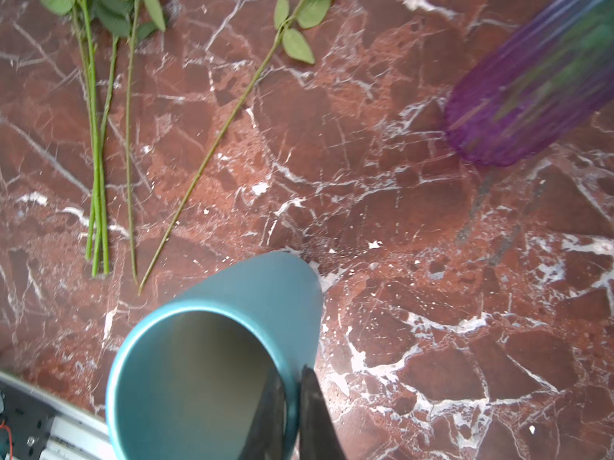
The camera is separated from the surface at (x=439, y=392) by 11.9in.
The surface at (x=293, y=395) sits 3.3in from the camera.
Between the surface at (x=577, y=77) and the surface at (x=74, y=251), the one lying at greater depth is the surface at (x=74, y=251).
